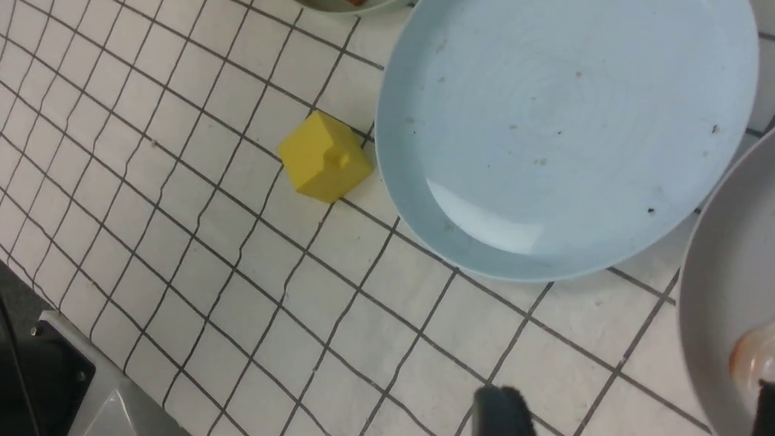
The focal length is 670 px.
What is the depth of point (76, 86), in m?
0.579
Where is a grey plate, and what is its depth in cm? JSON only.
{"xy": [734, 256], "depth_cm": 28.7}
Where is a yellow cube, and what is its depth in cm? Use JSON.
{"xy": [324, 157], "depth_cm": 37.9}
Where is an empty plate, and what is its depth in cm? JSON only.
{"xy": [570, 121], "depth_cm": 33.8}
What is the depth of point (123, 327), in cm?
50.3
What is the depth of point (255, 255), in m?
0.441
